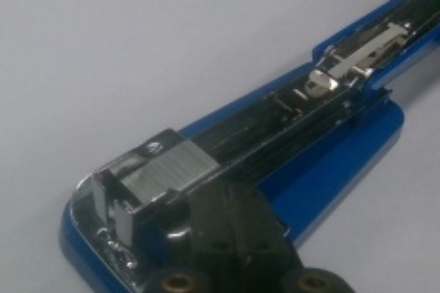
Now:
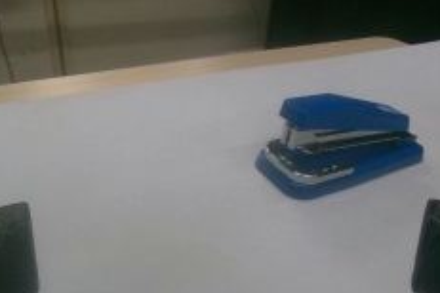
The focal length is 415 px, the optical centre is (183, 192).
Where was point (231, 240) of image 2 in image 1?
out of view
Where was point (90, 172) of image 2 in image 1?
out of view
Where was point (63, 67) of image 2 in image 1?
out of view
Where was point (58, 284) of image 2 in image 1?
out of view
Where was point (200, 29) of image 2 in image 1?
out of view
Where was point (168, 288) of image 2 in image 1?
out of view
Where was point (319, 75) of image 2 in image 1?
out of view
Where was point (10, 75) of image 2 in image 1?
out of view
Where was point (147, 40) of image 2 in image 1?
out of view
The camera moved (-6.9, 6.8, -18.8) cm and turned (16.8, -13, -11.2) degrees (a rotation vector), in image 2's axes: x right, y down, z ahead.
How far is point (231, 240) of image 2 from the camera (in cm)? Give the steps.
Match in image 1: out of view, so can't triangulate
Depth ~ 24.7 cm
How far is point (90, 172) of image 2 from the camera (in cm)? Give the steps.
Match in image 1: out of view, so can't triangulate
Depth ~ 29.7 cm
